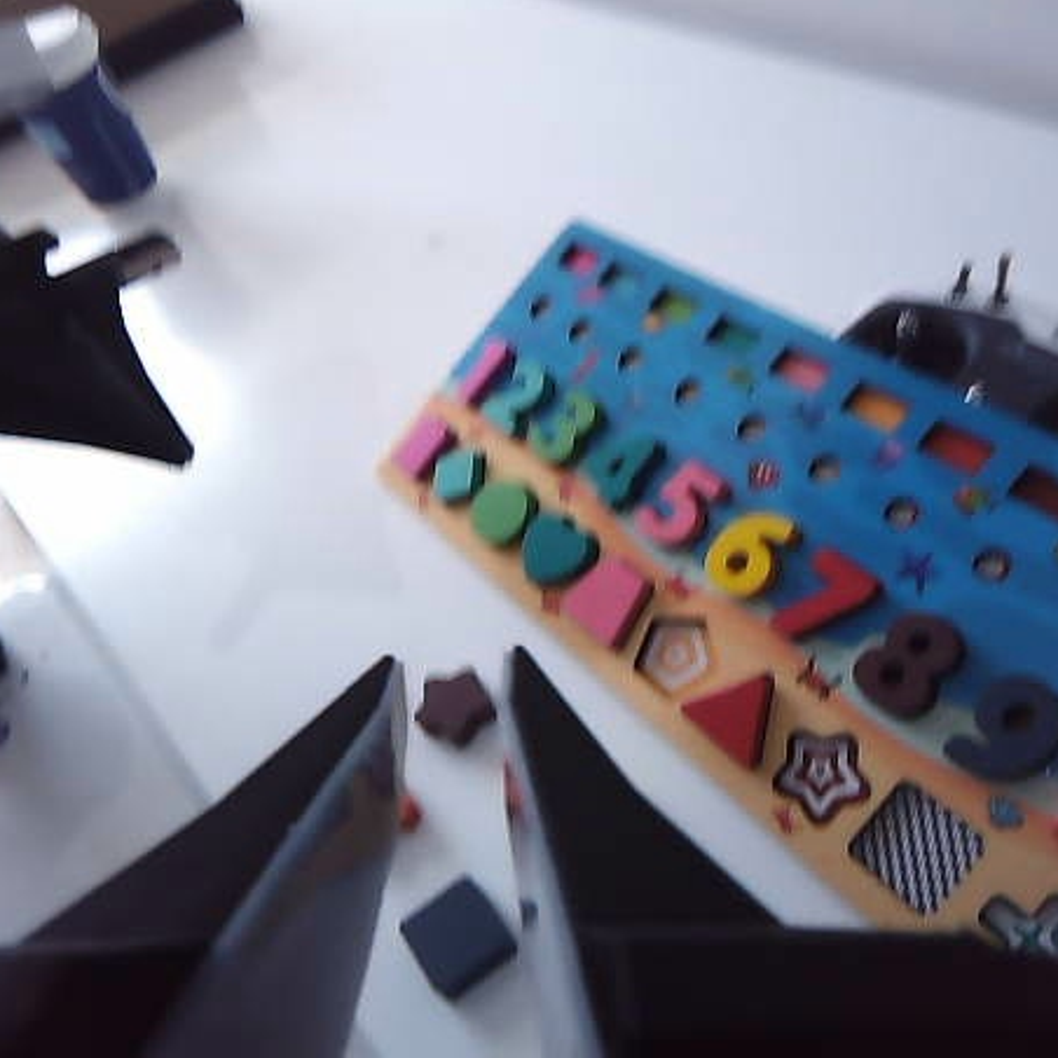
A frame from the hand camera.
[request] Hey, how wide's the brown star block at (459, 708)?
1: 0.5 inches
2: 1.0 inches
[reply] 2
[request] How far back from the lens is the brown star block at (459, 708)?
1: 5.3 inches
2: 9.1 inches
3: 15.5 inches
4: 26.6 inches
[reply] 3
